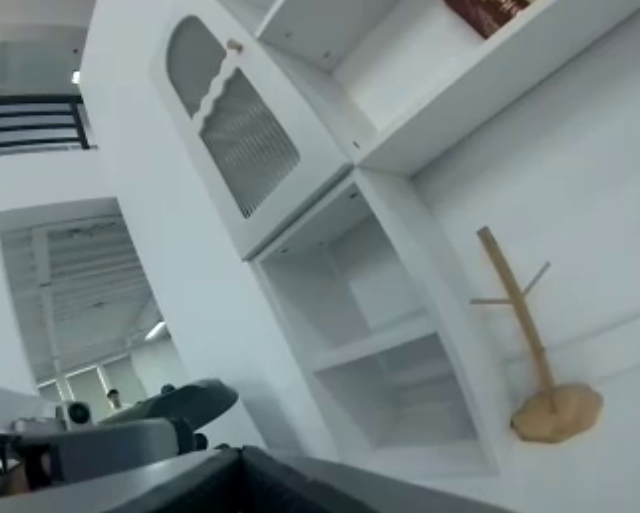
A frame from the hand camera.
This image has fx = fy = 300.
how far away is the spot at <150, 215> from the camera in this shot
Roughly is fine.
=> 1388 millimeters.
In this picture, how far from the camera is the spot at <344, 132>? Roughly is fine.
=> 495 millimeters.
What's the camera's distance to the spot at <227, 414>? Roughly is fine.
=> 771 millimeters.
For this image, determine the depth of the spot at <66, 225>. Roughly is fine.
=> 1564 millimeters.
